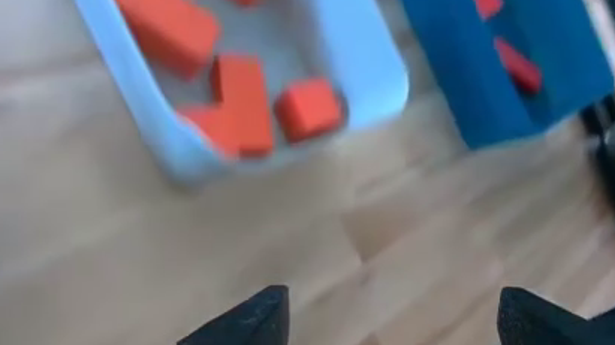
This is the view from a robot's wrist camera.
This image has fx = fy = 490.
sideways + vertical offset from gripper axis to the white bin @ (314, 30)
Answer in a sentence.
Translate 4.1cm left and 6.9cm up.

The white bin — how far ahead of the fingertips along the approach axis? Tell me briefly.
Something like 25.2cm.

